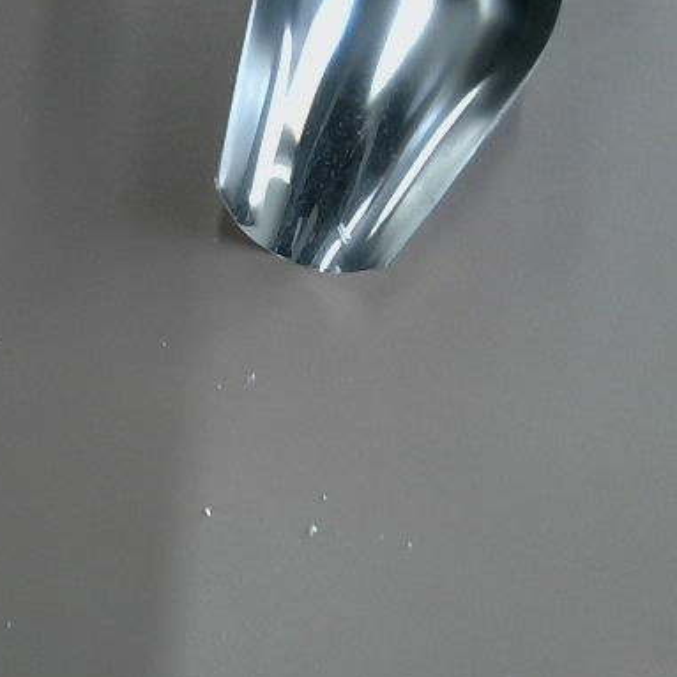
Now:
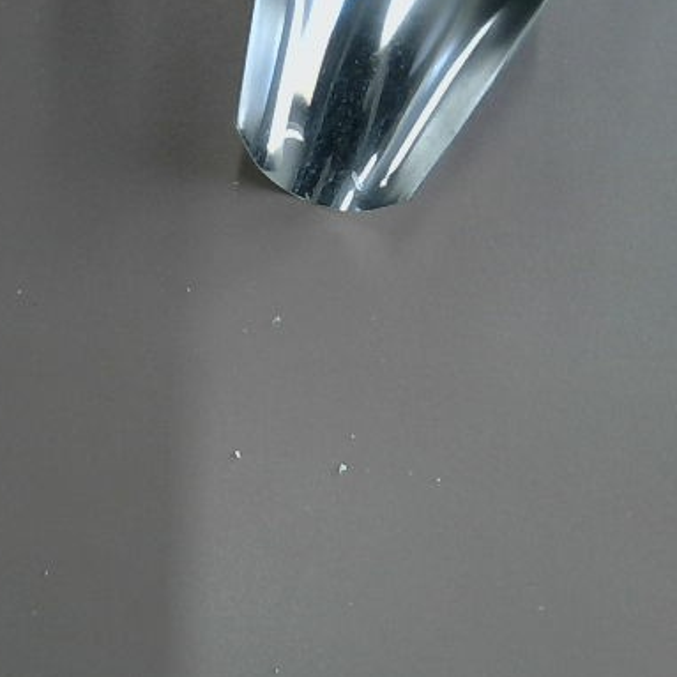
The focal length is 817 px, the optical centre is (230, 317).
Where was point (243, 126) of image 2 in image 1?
[224, 184]
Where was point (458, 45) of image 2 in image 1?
[442, 113]
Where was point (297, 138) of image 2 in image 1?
[279, 198]
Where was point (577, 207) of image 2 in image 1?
[556, 276]
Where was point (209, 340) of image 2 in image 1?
[184, 395]
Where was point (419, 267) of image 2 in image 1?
[397, 330]
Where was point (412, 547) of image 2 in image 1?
[382, 612]
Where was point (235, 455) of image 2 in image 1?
[206, 512]
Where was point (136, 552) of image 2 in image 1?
[102, 608]
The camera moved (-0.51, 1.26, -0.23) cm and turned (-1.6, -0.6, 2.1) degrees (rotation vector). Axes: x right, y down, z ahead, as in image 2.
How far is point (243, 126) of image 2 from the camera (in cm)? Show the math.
Same point in image 1: (224, 184)
Lens distortion: small
Without the rotation = (224, 184) rotated by (1.6, 0.6, -2.1) degrees = (227, 161)
Parallax in y = 161 - 126 = 35 px
Pixels from centre = 161 - 317 = -156 px
Depth = (focal length · move down - pixels from centre · move ahead) / parallax = (817 · 1.26 - (-156) · (-0.23)) / 35 = (1029.42 - 35.88) / 35 = 993.54 / 35 = 28.4 cm
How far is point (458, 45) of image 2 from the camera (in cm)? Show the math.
Same point in image 1: (442, 113)
Lens distortion: small
Without the rotation = (442, 113) rotated by (1.6, 0.6, -2.1) degrees = (445, 80)
Parallax in y = 80 - 45 = 35 px
Pixels from centre = 80 - 317 = -237 px
Depth = (focal length · move down - pixels from centre · move ahead) / parallax = (817 · 1.26 - (-237) · (-0.23)) / 35 = (1029.42 - 54.51) / 35 = 974.91 / 35 = 27.9 cm
